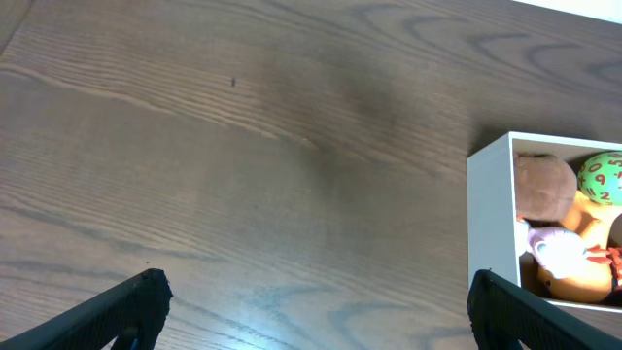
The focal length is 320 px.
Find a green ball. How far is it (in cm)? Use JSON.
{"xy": [599, 176], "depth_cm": 36.7}
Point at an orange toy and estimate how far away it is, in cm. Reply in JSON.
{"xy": [586, 287], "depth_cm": 36.3}
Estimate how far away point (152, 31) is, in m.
0.505
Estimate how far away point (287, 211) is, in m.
0.437
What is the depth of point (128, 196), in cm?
43.6
